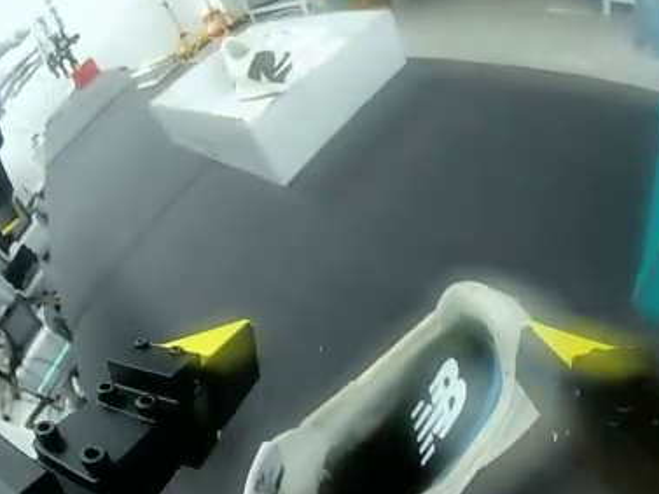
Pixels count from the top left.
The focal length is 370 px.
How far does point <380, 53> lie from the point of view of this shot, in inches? around 18.8in
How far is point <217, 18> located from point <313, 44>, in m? around 4.653m
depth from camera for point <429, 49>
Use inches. around 81.9in
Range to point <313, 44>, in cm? around 52.0cm
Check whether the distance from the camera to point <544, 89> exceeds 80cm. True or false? false
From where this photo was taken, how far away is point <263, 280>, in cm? around 37.3cm
